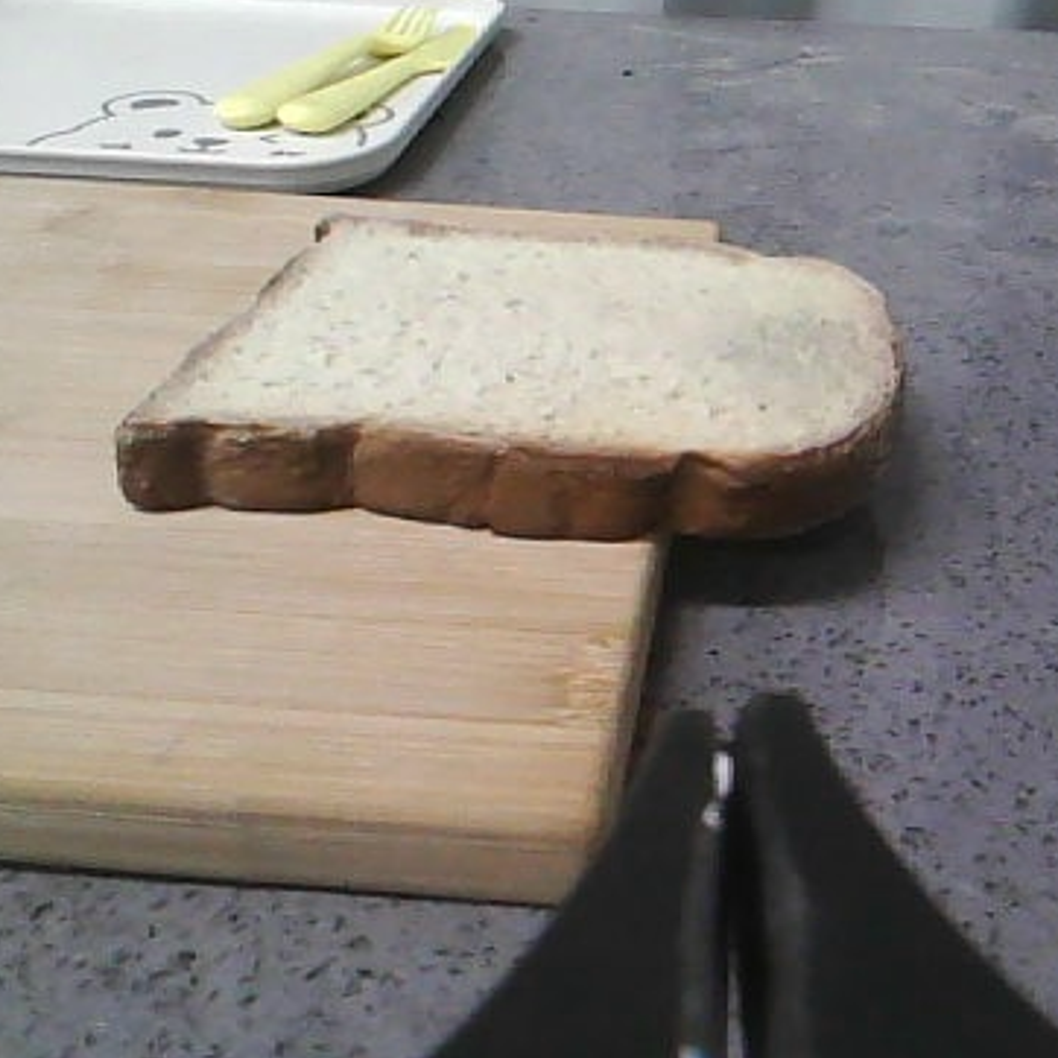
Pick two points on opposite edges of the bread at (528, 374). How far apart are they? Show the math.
True span ≈ 13.9 cm
Edges: (190, 350), (898, 401)
Apparent span = √((898 − 190)² + (401 − 350)²) = 710 px
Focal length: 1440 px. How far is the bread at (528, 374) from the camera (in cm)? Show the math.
Distance from the camera = focal length × true span ÷ apparent span = 1440 × 13.9 ÷ 710 = 28.2 cm
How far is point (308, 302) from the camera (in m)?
0.31
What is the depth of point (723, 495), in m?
0.26
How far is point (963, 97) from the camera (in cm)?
60.6
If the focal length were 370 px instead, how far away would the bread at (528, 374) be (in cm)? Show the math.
Distance from the camera = focal length × true span ÷ apparent span = 370 × 13.9 ÷ 710 = 7.2 cm
